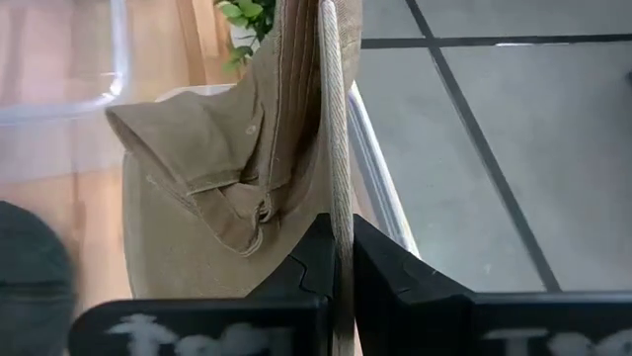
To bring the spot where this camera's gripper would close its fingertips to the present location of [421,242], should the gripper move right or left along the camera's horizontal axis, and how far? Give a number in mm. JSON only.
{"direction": "right", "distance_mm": 421}

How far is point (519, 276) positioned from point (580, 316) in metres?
1.599

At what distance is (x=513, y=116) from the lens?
172.9 cm

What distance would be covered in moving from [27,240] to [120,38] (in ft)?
0.718

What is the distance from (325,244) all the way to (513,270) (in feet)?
5.127

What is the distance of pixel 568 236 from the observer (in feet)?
4.841

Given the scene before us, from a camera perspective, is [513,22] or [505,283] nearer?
[505,283]

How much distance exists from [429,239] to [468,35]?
1.360 metres

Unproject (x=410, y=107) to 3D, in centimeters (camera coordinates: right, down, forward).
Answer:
(47.5, -34.9, 160.7)

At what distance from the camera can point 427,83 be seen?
1697 mm

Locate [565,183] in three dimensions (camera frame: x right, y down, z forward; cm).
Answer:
(126.0, 3.1, 160.5)

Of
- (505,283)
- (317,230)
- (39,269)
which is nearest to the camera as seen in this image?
(317,230)

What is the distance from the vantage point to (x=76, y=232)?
0.344 meters

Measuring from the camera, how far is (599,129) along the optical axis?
182.7 centimetres

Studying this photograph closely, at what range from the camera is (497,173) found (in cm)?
154.4

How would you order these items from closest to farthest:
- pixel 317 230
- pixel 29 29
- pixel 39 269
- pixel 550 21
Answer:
pixel 317 230 → pixel 39 269 → pixel 29 29 → pixel 550 21

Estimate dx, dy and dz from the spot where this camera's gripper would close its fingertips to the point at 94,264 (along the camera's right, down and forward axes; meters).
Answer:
(-0.243, 0.073, 0.226)

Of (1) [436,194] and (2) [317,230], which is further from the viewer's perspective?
(1) [436,194]

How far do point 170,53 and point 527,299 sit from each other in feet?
1.707

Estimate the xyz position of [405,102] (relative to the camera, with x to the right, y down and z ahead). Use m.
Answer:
(0.452, -0.375, 1.612)

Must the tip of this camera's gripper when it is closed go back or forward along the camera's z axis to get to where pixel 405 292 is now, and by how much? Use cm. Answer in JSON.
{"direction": "back", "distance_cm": 5.0}

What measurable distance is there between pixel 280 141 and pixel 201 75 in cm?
35.6

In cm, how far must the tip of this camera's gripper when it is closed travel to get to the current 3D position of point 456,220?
142.5

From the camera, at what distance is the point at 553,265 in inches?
55.04

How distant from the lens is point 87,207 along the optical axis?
35.6 centimetres

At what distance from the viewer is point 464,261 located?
4.323 feet

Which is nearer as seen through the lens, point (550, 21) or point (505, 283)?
point (505, 283)
